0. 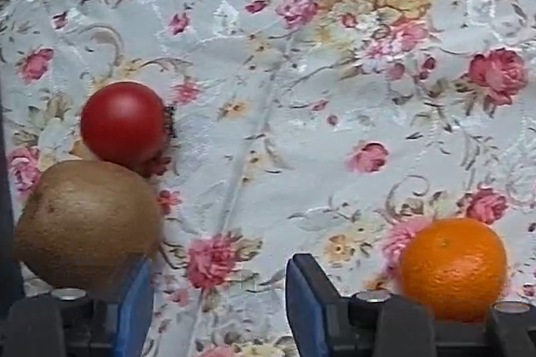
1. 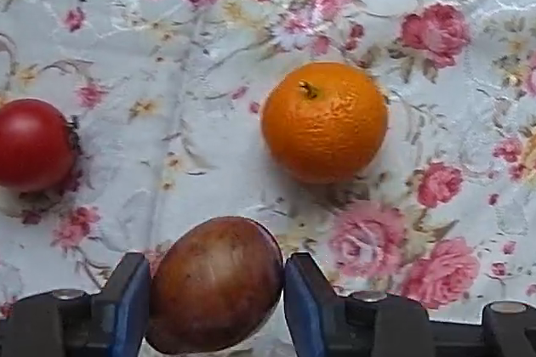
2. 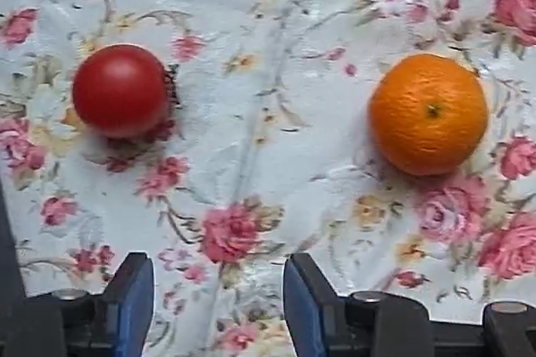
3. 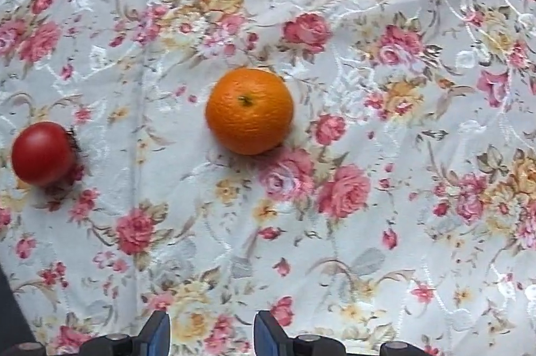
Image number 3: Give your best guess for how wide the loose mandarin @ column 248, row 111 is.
About 39 millimeters

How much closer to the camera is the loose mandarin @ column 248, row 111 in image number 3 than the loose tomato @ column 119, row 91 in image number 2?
50 millimeters

